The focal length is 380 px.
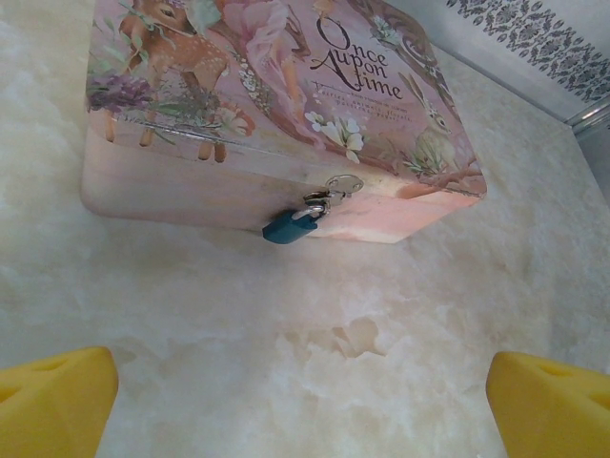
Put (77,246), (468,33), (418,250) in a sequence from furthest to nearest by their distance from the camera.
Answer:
(468,33), (418,250), (77,246)

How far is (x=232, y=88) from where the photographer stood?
17.4cm

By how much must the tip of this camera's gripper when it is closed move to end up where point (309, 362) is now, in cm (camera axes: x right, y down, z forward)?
(0.6, 4.6, 13.7)

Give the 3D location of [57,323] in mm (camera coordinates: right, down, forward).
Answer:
(-112, 43, 173)

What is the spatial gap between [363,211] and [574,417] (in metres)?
0.180

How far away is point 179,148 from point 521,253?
16.00 inches

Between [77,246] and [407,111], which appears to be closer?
[77,246]

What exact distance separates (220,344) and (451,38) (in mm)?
593

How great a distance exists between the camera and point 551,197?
20.90 inches

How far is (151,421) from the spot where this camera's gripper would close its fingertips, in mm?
121

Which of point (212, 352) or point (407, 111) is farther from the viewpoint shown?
point (407, 111)

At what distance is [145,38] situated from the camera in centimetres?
15.9

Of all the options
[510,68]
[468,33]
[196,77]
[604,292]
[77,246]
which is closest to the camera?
[196,77]

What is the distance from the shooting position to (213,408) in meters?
0.192

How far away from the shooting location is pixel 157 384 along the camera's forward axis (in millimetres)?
184

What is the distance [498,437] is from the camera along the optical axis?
0.937ft

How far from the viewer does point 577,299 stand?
0.444m

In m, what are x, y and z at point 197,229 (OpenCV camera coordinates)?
(-0.062, -0.002, 0.230)

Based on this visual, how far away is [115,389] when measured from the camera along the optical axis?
97 mm

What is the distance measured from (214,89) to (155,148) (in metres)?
0.039

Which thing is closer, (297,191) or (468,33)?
(297,191)

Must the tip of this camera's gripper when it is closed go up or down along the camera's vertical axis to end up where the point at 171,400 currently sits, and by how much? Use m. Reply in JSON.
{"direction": "down", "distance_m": 0.049}

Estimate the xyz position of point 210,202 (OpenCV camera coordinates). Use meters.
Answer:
(-0.048, -0.016, 0.202)

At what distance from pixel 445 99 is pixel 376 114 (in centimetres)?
8.9

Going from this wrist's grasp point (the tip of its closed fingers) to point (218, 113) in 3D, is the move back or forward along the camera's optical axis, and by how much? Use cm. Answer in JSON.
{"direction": "forward", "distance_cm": 6.9}

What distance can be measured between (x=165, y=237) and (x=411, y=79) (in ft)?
0.656

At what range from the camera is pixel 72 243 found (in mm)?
190
